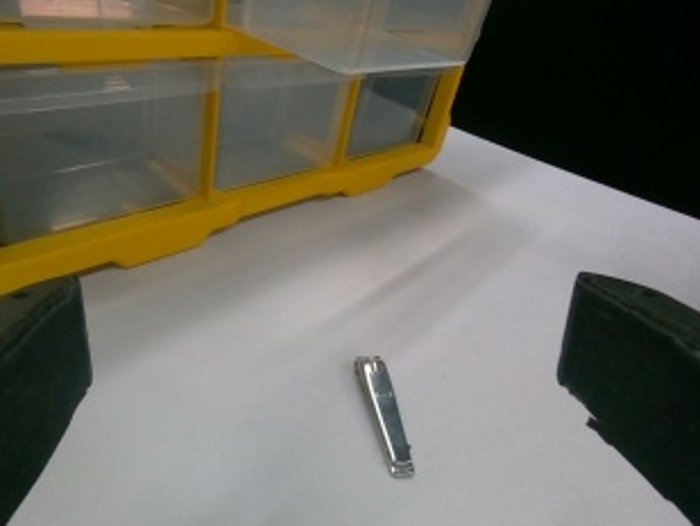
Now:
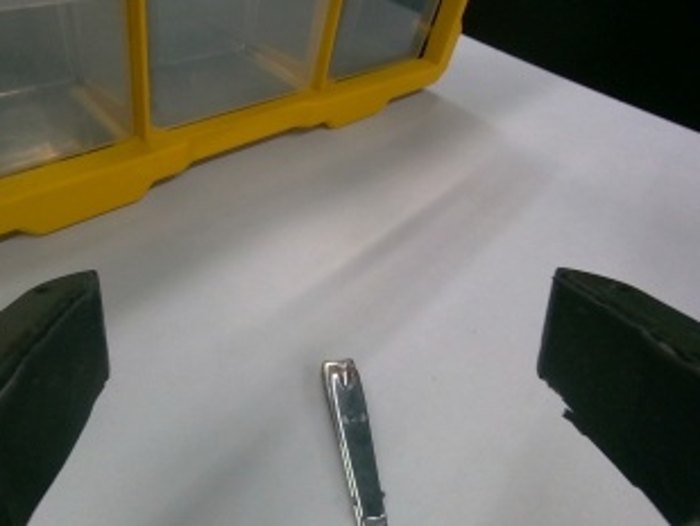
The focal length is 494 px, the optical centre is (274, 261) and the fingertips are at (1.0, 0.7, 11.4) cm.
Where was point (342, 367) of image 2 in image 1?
[372, 359]
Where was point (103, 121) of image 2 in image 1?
[173, 184]
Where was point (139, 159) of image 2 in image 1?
[202, 212]
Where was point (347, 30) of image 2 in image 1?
[358, 121]
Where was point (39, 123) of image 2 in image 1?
[125, 185]
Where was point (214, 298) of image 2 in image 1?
[263, 315]
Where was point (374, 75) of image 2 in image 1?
[381, 155]
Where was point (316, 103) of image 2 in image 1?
[335, 175]
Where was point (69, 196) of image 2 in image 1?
[148, 238]
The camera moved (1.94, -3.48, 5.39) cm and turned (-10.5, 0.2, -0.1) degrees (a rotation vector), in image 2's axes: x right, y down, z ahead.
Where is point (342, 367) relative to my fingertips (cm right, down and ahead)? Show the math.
Match in image 1: (372, 359)
Lens distortion: small
Corrected for the turn = (372, 359) rotated by (10.5, -0.2, 0.1) degrees = (368, 267)
Shift in y = 267 - 367 = -100 px
Pixels from centre = 267 - 261 = 6 px
Depth = (focal length * move down - pixels from centre * move ahead) / shift = (494 * (-3.48) - 6 * 5.39) / (-100) = (-1719.12 - 32.34) / (-100) = -1751.46 / (-100) = 17.5 cm
Right of the camera = (x - centre x) * depth / focal length = (342 - 274) * 17.5 / 494 = 2.4 cm
Down from the camera = (y - centre y) * depth / focal length = (367 - 261) * 17.5 / 494 = 3.8 cm
From the fingertips = (right, down, depth) - fingertips = (2.4, 3.8, 17.5) - (1.0, 0.7, 11.4) = (1.4, 3.1, 6.1) cm
Between the fingers? no
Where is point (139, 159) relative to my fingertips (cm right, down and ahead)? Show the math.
Match in image 1: (202, 212)
Lens distortion: small
Corrected for the turn = (202, 212) rotated by (10.5, -0.2, 0.1) degrees = (198, 118)
Shift in x = 198 - 139 = 59 px
Pixels from centre = 198 - 274 = -76 px
Depth = (focal length * move right - pixels from centre * move ahead) / shift = (494 * 1.94 - (-76) * 5.39) / 59 = (958.36 - (-409.64)) / 59 = 1368 / 59 = 23.2 cm
Right of the camera = (x - centre x) * depth / focal length = (139 - 274) * 23.2 / 494 = -6.3 cm
Down from the camera = (y - centre y) * depth / focal length = (159 - 261) * 23.2 / 494 = -4.8 cm
From the fingertips = (right, down, depth) - fingertips = (-6.3, -4.8, 23.2) - (1.0, 0.7, 11.4) = (-7.3, -5.5, 11.8) cm
Between the fingers? no
